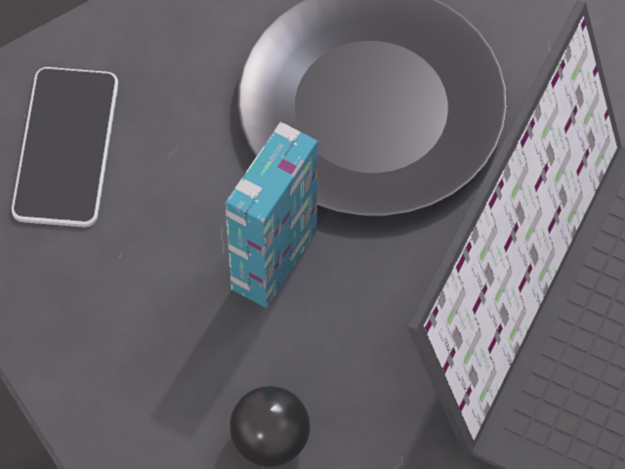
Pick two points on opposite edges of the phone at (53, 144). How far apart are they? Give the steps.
True span ≈ 7.7 cm
Opposite edges: (24, 140), (107, 153)
Span in the image = √((107 - 24)² + (153 - 140)²) = 84 px
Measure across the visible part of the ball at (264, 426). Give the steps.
True span ≈ 6.5 cm
Opposite edges: (229, 426), (309, 426)
Span in the image = 309 - 229 = 80 px
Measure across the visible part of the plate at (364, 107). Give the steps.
True span ≈ 24.2 cm
Opposite edges: (238, 107), (505, 107)
Span in the image = 505 - 238 = 267 px
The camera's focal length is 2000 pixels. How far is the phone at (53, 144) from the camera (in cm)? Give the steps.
Depth = focal length · true span / span in the image = 2000 · 7.7 / 84 = 183.3 cm
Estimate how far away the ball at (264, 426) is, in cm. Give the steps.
Depth = focal length · true span / span in the image = 2000 · 6.5 / 80 = 162.5 cm
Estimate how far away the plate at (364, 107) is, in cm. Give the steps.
Depth = focal length · true span / span in the image = 2000 · 24.2 / 267 = 181.3 cm
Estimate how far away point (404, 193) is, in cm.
177.9
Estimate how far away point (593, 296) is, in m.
1.736
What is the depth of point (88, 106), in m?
1.825
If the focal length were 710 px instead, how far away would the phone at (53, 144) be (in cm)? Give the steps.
Depth = focal length · true span / span in the image = 710 · 7.7 / 84 = 65.1 cm
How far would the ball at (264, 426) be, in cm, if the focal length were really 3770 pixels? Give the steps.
Depth = focal length · true span / span in the image = 3770 · 6.5 / 80 = 306.3 cm
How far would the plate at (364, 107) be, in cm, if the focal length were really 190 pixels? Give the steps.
Depth = focal length · true span / span in the image = 190 · 24.2 / 267 = 17.2 cm
